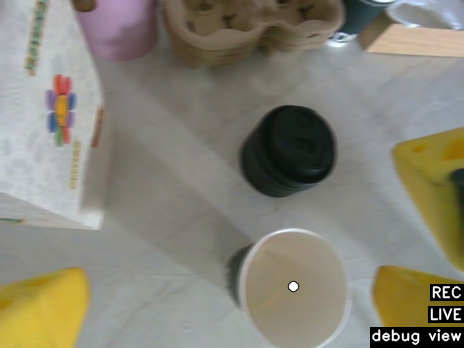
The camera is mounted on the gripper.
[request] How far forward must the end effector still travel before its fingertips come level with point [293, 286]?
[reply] 139 millimetres.
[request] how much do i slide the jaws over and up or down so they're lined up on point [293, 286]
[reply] Right 66 millimetres; down 154 millimetres.
